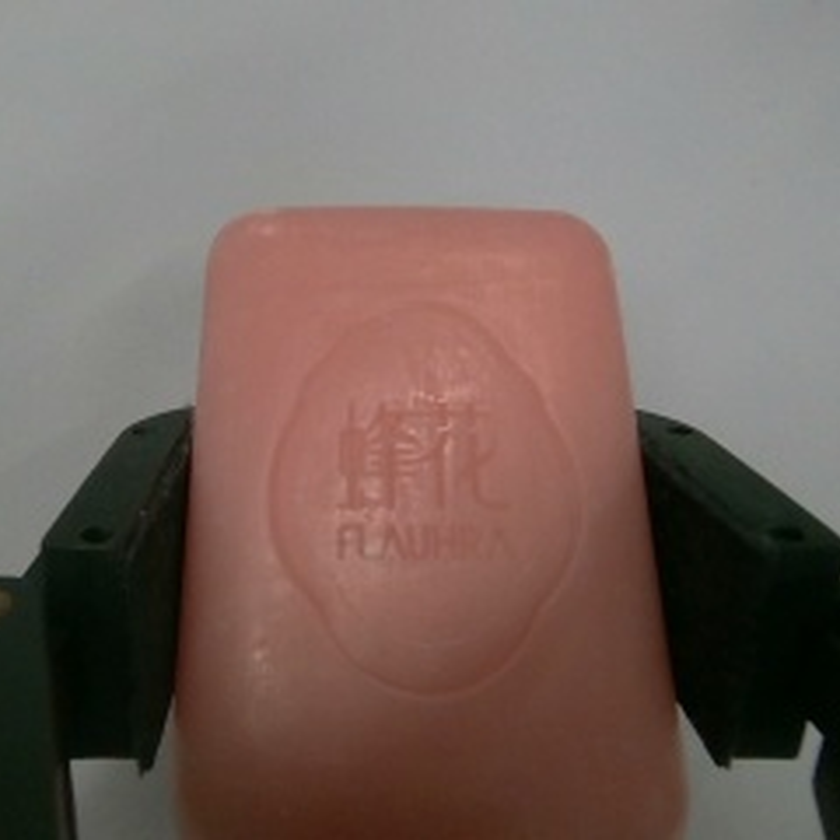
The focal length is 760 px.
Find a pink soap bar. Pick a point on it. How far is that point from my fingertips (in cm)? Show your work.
Where the fingertips would meet: pixel (387, 470), depth ~ 11.4 cm
Pink soap bar: pixel (428, 684), depth ~ 6.9 cm
Forward = object depth - fingertip depth = 6.9 - 11.4 = -4.5 cm
Right of the fingertips ~ 0.0 cm
Down from the fingertips ~ 1.7 cm
Distance = sqrt(forward**2 + right**2 + down**2) = sqrt((-4.5)**2 + 0.0**2 + 1.7**2) = 4.8 cm
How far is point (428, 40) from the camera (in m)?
0.15
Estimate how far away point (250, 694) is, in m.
0.07
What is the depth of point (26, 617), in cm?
6.5
